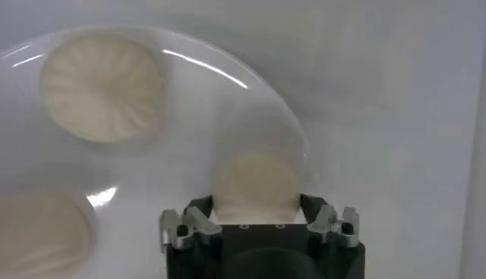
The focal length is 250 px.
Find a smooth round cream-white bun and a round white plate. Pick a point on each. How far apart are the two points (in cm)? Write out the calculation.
Smooth round cream-white bun: pixel (102, 84), depth ≈ 18.5 cm
Round white plate: pixel (140, 177), depth ≈ 21.1 cm
Offset across the image ≈ 7.5 cm
Depth offset = 21.1 − 18.5 = 2.6 cm
Total distance = √(offset across the image² + depth offset²) = √(7.5² + 2.6²) = 7.9 cm
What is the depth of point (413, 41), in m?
0.280
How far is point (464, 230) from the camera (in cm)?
30.3
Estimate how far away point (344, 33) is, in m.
0.260
